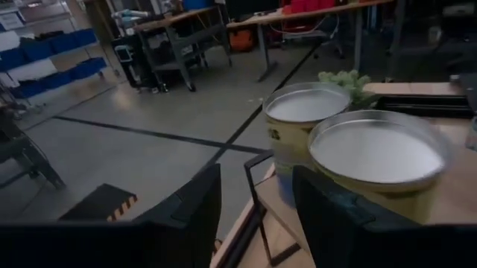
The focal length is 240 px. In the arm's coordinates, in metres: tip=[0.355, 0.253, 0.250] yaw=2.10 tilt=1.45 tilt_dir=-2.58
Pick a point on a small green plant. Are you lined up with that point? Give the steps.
Small green plant: at (346, 79)
Going straight down, the gripper lands at: (268, 202)
Gap right in the image ≈ 0.180 m
Gap up in the image ≈ 0.377 m
Image right, in the arm's axes = (cos(yaw), sin(yaw)) = (cos(2.10), sin(2.10)) = (-0.505, 0.863)
Image up, in the arm's axes = (-sin(yaw), cos(yaw)) = (-0.863, -0.505)
Move = gap right × image right + gap up × image up = 0.180 × (-0.505, 0.863) + 0.377 × (-0.863, -0.505) = (-0.416, -0.035) m
Target = tip + move = (0.355, 0.253) + (-0.416, -0.035) = (-0.061, 0.218) m
Distance to move = √((-0.416)² + (-0.035)²) = 0.417 m
Lined up (within 0.02 m)? 0.417 ≥ 0.02, so no
